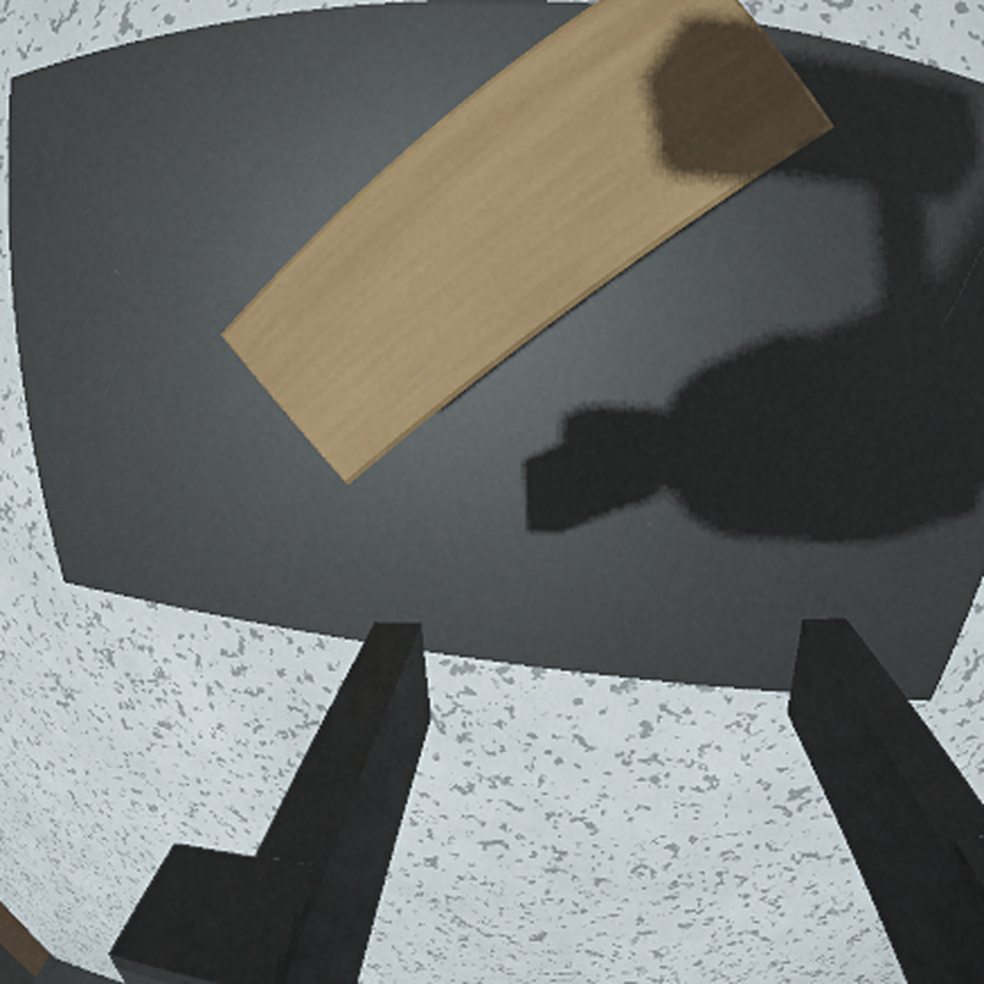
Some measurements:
Does the block lie on the left-hand or right-hand side of the gripper? Format: JSON Answer: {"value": "left"}
Does reaching the point at (309,246) mean moving the hand left or right? Format: JSON Answer: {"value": "left"}
How far must the jaws travel forward to reach the level of the block (centimetres)? Format: JSON Answer: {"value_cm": 1.7}
By how much should the gripper move forward to bring its tips level with the point at (309,246) (centimetres)? Format: JSON Answer: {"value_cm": 2.1}
